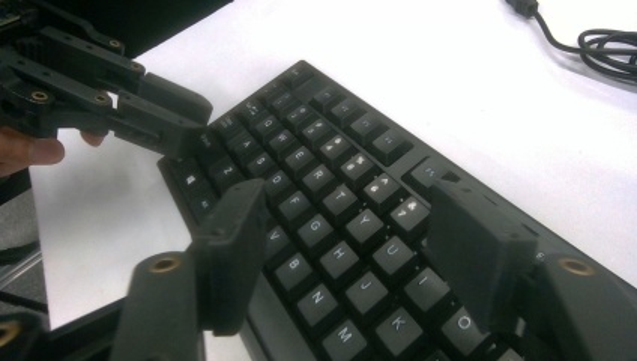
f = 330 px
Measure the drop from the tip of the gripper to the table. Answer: 63 mm.
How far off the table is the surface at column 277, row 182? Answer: 21 mm.
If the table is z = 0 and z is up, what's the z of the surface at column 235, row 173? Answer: 20 mm.
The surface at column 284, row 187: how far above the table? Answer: 21 mm.
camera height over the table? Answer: 158 mm.
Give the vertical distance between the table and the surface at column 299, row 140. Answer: 17 mm.
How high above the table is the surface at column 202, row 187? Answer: 18 mm.
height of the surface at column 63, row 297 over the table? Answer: 0 mm.
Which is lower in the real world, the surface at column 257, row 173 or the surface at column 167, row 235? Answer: The surface at column 167, row 235.
